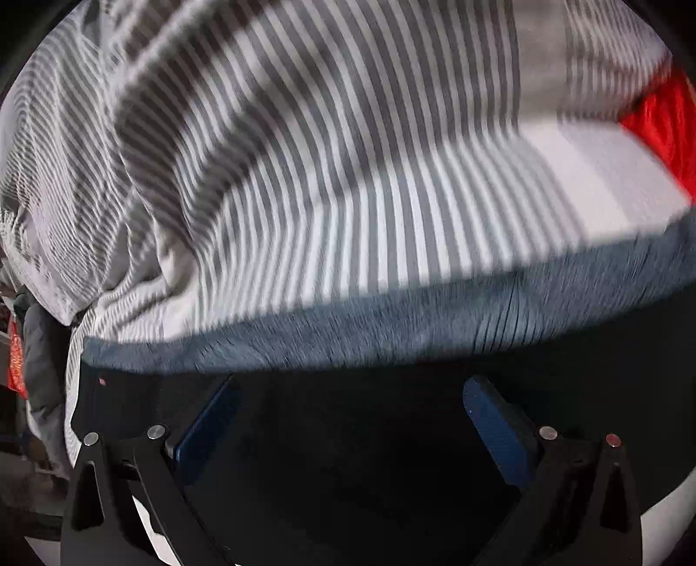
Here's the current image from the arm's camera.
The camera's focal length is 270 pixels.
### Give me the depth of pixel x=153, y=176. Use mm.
Around 199 millimeters.

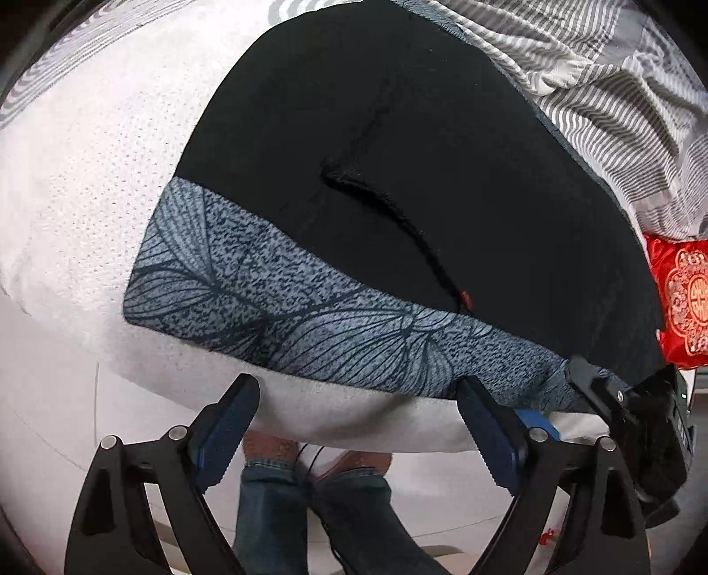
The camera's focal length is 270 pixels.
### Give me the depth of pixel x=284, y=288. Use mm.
Around 91 millimeters.

